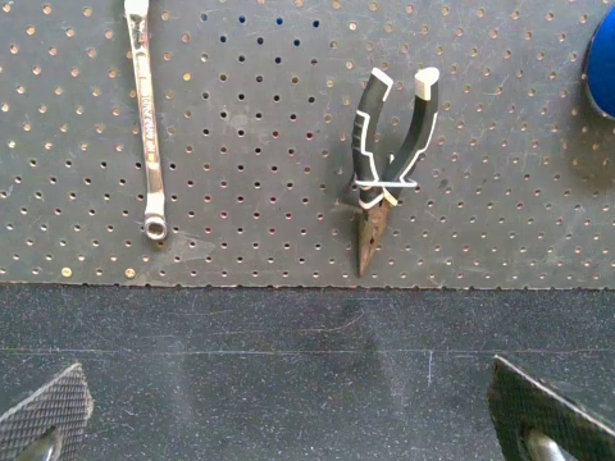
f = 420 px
Please determine how far apart the pegboard at [5, 141] and the spot at pixel [27, 415] are. Measure in metres. Answer in JSON. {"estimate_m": 0.288}
Which is closer to the camera if you compare the pegboard at [5, 141] and the spot at pixel [523, 316]? Answer in JSON. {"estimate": "pegboard at [5, 141]"}
From the spot at pixel [288, 69], how far is the spot at pixel [251, 151]? Measure in metres. Answer in JSON. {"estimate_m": 0.065}
In terms of distance to the camera, which is greater: the spot at pixel [209, 333] or the spot at pixel [27, 415]? Answer in JSON. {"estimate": "spot at pixel [209, 333]"}
